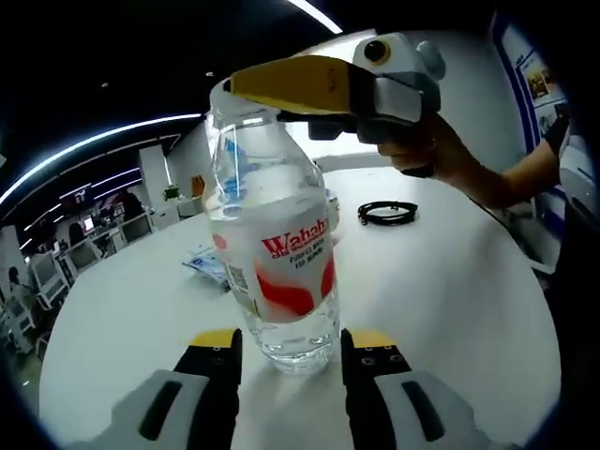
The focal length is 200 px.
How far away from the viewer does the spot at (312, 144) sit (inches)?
103.4
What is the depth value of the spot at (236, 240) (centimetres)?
7.8
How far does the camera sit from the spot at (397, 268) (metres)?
0.217
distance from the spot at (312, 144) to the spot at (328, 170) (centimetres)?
46.3
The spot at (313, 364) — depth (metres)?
0.112
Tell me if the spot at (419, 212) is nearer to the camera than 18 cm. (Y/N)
N
